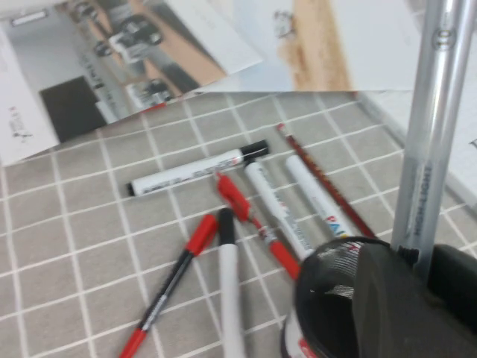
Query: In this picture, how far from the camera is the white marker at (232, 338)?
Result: 34.5cm
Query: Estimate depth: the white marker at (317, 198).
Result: 42.7cm
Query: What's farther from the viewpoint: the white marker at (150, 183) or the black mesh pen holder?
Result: the white marker
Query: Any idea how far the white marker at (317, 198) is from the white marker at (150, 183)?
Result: 15.8cm
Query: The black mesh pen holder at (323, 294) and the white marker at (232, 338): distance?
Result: 8.3cm
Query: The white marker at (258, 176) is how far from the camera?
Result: 43.2cm
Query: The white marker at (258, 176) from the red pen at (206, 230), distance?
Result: 7.5cm
